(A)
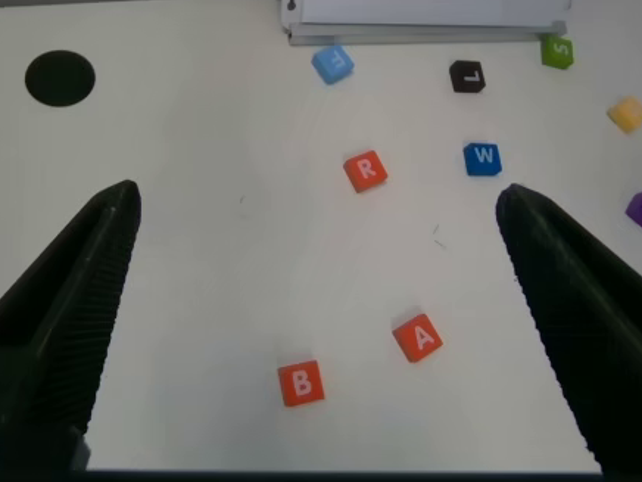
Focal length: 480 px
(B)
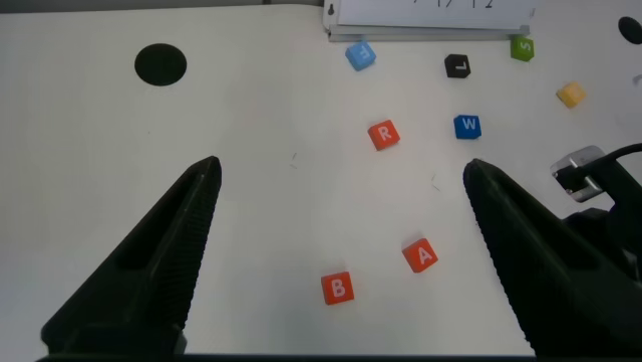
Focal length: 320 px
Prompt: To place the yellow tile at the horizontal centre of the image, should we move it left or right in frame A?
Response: left

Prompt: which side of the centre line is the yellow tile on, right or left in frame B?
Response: right

